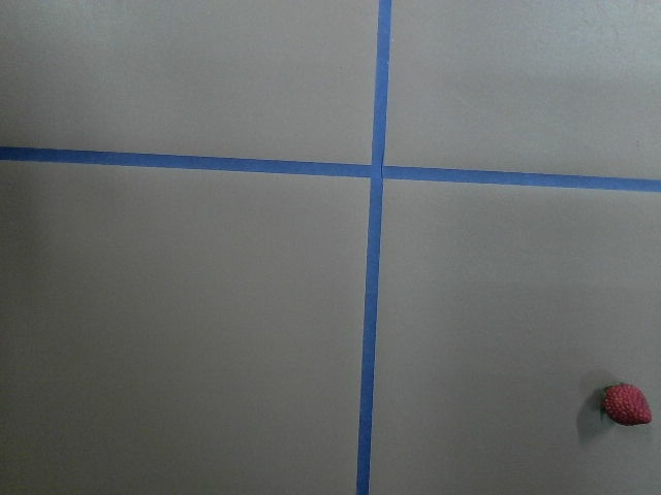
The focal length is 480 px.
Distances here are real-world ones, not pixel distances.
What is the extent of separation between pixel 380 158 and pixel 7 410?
34.6cm

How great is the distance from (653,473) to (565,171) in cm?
25.4

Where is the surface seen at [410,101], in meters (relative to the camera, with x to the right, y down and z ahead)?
(0.061, -0.115, 0.370)

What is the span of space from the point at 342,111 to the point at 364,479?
0.287 m

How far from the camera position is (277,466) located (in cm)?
37.4

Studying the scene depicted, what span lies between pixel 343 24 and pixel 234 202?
16.0 cm

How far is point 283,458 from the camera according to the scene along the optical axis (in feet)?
1.228

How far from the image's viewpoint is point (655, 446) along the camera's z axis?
0.384 meters

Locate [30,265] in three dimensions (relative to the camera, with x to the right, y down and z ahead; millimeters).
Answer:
(-228, 12, 364)

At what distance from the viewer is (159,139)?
0.365 metres

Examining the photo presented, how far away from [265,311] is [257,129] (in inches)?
5.53

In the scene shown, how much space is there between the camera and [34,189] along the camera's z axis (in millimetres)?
363

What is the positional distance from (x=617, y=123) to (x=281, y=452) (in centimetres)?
36.8

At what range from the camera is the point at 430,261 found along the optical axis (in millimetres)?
374

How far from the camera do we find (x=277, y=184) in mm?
369

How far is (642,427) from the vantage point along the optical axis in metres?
0.383

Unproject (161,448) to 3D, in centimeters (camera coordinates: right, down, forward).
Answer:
(-13.1, 15.3, 37.1)

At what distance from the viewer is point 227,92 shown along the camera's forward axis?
36.6 cm
